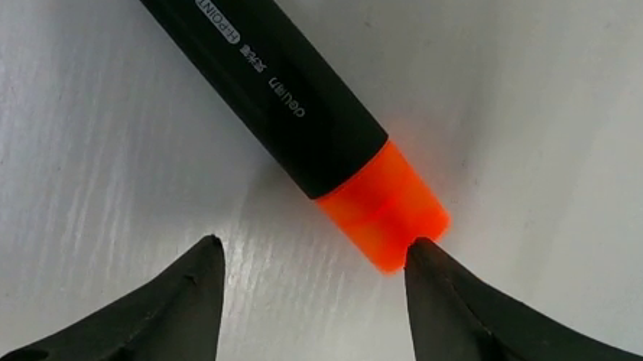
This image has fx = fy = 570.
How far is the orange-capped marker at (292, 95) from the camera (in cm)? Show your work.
True size ~ 2.5 cm
Edge pixels: (251, 131), (328, 65)
Size in pixels = sqrt((328 - 251)**2 + (131 - 65)**2) = 101 px
Distance from the camera = focal length * true size / size in pixels = 570 * 2.5 / 101 = 14.1 cm
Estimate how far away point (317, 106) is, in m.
0.140
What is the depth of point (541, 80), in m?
0.162
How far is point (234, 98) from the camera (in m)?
0.140
